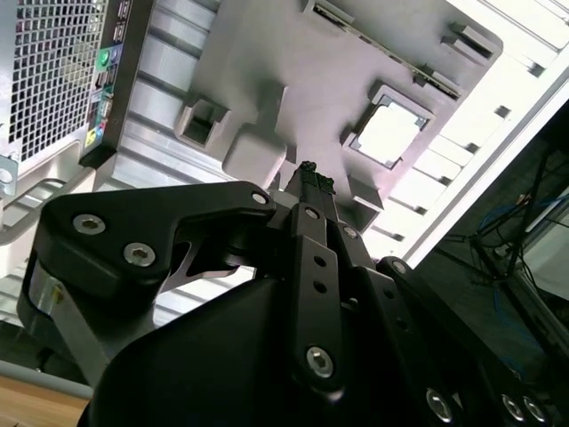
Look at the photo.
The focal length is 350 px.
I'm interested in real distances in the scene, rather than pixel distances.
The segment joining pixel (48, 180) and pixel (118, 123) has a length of 83 mm.
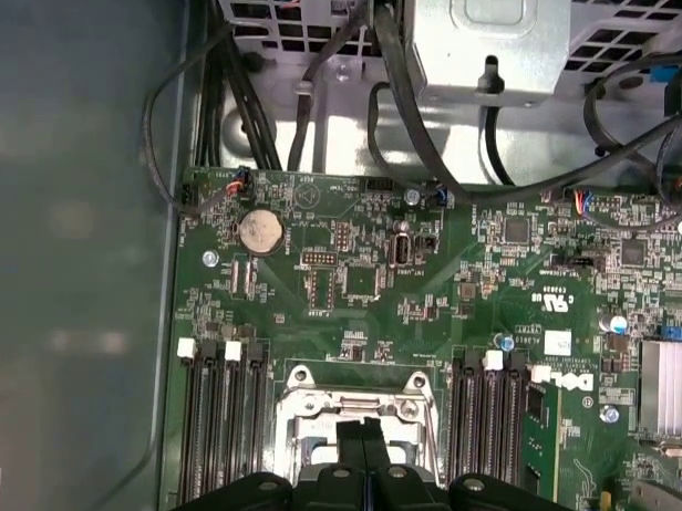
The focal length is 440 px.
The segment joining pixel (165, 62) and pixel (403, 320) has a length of 157 mm.
